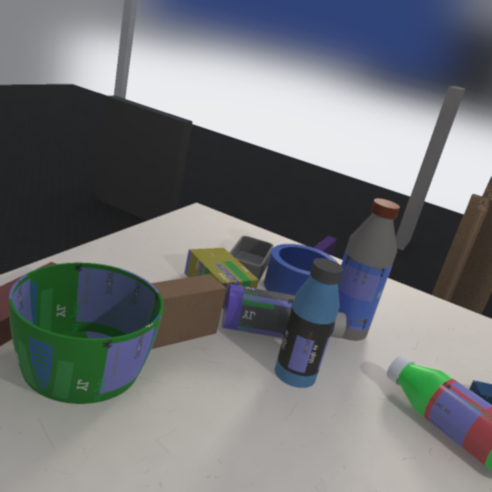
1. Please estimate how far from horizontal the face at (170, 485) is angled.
0 degrees
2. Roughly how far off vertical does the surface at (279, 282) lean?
0 degrees
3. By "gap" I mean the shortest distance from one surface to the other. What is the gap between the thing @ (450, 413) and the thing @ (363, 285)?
3.0 in
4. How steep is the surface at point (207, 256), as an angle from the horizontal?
0 degrees
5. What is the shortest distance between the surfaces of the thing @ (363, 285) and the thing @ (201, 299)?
5.8 in
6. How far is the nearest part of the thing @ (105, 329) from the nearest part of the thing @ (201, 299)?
0.3 in
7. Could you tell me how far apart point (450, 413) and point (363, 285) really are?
6.8 in
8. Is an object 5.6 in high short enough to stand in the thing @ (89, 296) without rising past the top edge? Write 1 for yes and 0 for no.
0
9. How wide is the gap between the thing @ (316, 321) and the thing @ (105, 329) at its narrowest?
5.1 in
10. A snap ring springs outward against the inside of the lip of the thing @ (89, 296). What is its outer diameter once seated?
5.0 in
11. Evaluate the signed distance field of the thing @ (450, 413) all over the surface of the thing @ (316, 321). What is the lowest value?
2.9 in
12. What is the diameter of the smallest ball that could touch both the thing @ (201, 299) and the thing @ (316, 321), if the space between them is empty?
3.1 in
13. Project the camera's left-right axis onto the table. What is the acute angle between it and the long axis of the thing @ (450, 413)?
52 degrees
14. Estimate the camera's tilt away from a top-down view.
67 degrees
